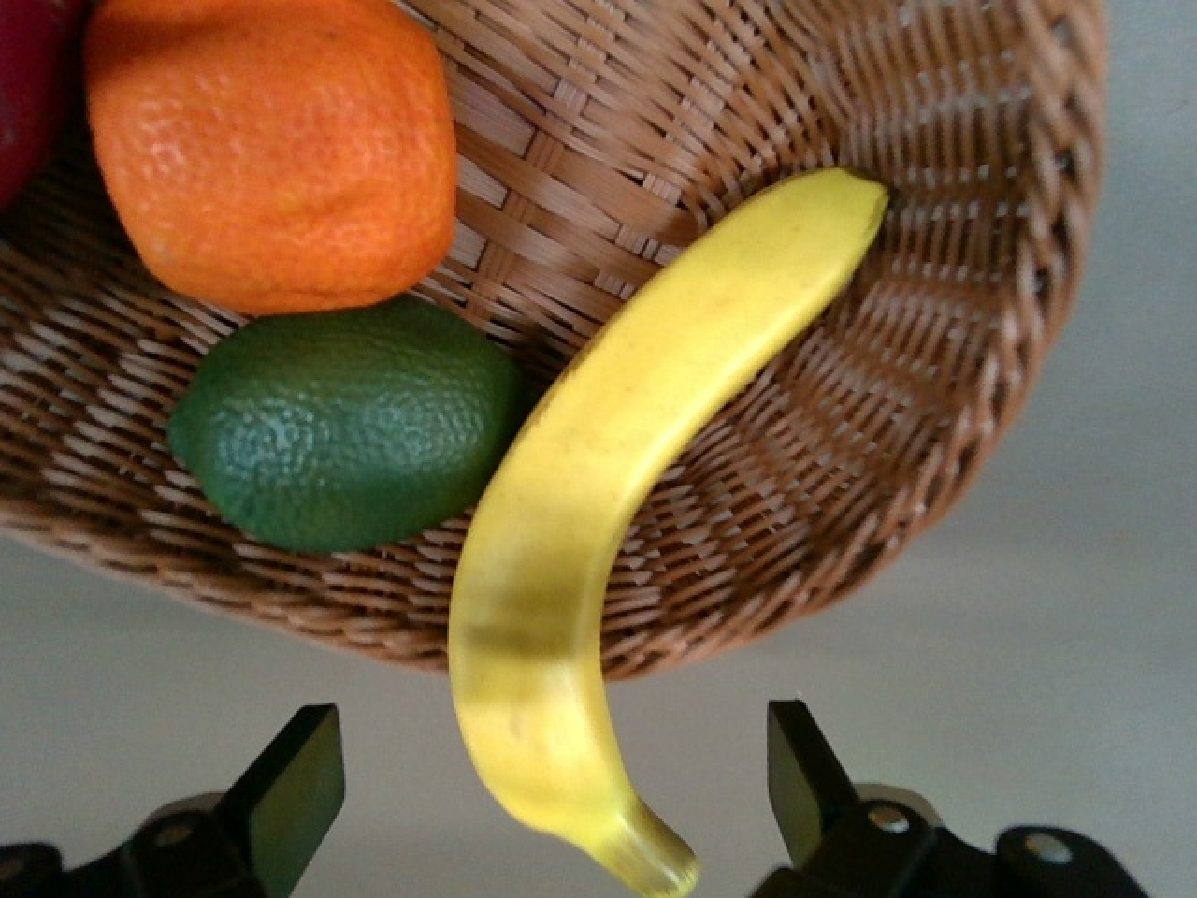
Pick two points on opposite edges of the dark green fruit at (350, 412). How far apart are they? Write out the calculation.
Physical size: about 7.1 cm
Opposite edges: (271, 546), (417, 300)
Size in pixels = sqrt((417 - 271)^2 + (546 - 300)^2) = 286 px
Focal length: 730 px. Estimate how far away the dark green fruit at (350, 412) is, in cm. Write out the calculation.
Distance from the camera = focal length * physical size / size in pixels = 730 * 7.1 / 286 = 18.1 cm
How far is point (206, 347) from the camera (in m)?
0.202
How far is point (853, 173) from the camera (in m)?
0.181
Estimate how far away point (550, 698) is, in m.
0.171
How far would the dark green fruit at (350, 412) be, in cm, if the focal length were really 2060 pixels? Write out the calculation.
Distance from the camera = focal length * physical size / size in pixels = 2060 * 7.1 / 286 = 51.1 cm
